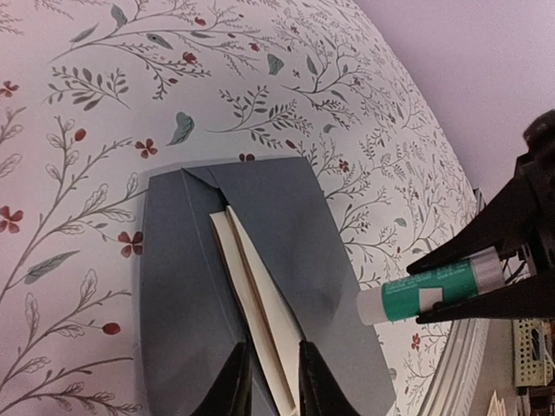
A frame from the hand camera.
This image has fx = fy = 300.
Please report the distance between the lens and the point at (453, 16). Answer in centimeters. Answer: 47.9 centimeters
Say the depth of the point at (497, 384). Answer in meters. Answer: 0.367 meters
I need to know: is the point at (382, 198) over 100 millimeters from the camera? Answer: Yes
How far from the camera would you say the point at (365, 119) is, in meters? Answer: 0.326 meters
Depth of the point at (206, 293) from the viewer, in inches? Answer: 5.6 inches
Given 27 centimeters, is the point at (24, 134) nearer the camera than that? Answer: Yes
